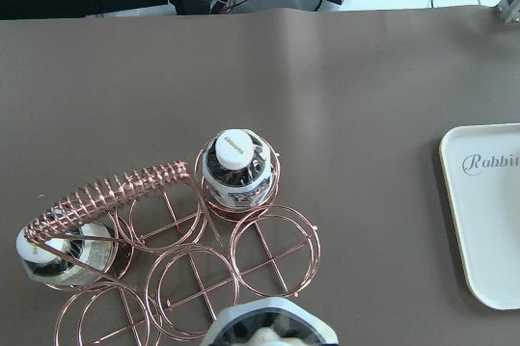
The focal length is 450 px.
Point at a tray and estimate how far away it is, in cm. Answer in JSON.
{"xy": [496, 165], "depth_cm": 55.4}
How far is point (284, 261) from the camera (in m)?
0.520
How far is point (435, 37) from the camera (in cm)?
62.7
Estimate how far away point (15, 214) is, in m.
0.548
